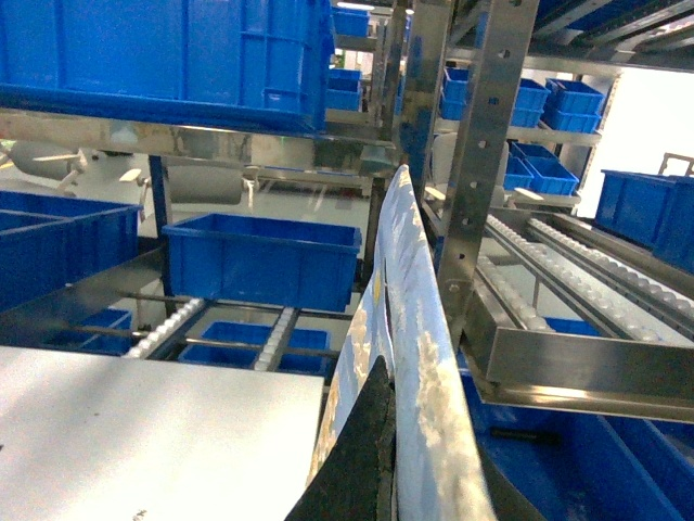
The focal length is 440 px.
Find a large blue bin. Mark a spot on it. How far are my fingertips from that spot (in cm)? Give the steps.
Where the fingertips would meet: pixel (395, 367), depth ≈ 10.1 cm
Large blue bin: pixel (236, 257), depth ≈ 102.2 cm
Forward = object depth - fingertip depth = 102.2 - 10.1 = 92.1 cm
Right of the fingertips ≈ -29.3 cm
Down from the fingertips ≈ -5.1 cm
Distance = sqrt(forward^2 + right^2 + down^2) = sqrt(92.1^2 + (-29.3)^2 + (-5.1)^2) = 96.8 cm
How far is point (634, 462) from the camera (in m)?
0.892
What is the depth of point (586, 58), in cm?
108.0
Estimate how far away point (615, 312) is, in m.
0.687
